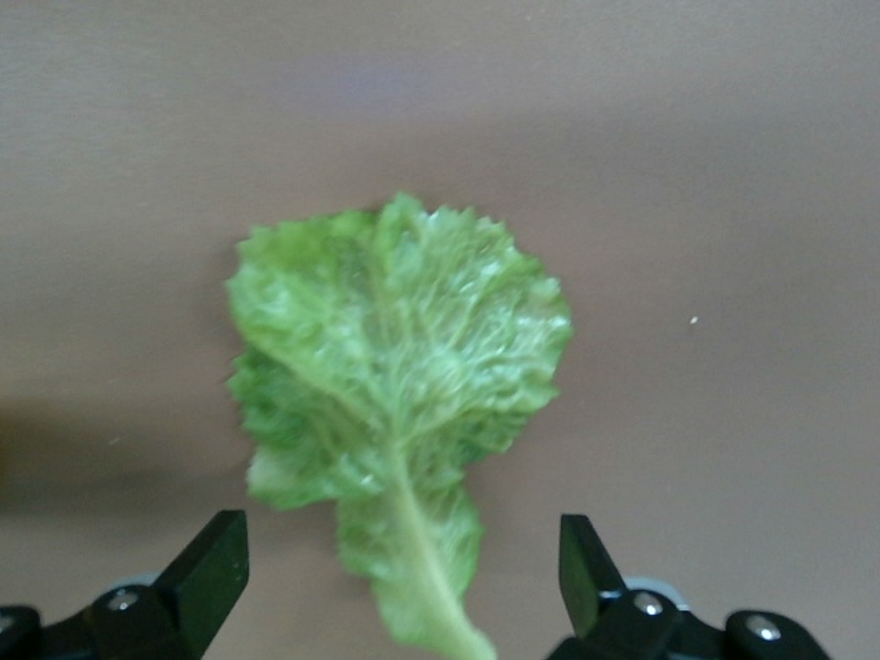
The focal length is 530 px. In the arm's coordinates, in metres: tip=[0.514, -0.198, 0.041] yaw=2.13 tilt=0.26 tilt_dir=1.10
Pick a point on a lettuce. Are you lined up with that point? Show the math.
Lettuce: at (404, 336)
Going straight down, the gripper lands at: (403, 491)
Gap right in the picture ≈ 0.003 m
Gap up in the picture ≈ 0.052 m
Picture right, in the arm's axes = (cos(yaw), sin(yaw)) = (cos(2.13), sin(2.13)) = (-0.531, 0.848)
Picture up, in the arm's axes = (-sin(yaw), cos(yaw)) = (-0.848, -0.531)
Move = gap right * picture right + gap up * picture up = 0.003 * (-0.531, 0.848) + 0.052 * (-0.848, -0.531) = (-0.046, -0.025) m
New position = tip + move = (0.514, -0.198) + (-0.046, -0.025) = (0.468, -0.223) m
Distance to move = sqrt((-0.046)^2 + (-0.025)^2) = 0.052 m
Lined up (within 0.02 m)? 0.052 >= 0.02, so no
